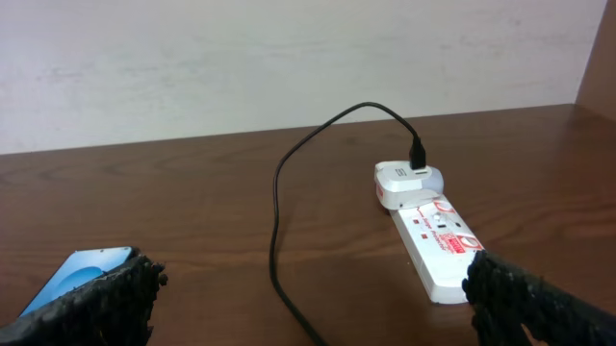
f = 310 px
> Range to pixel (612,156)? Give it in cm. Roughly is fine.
About 43cm.
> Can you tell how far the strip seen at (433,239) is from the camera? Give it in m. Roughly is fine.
0.29m, roughly.
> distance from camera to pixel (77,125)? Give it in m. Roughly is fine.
0.59m from the camera.
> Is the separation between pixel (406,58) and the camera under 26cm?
No
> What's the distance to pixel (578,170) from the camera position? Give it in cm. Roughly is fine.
Somewhere near 41cm.
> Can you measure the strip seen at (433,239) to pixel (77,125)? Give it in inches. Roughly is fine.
26in
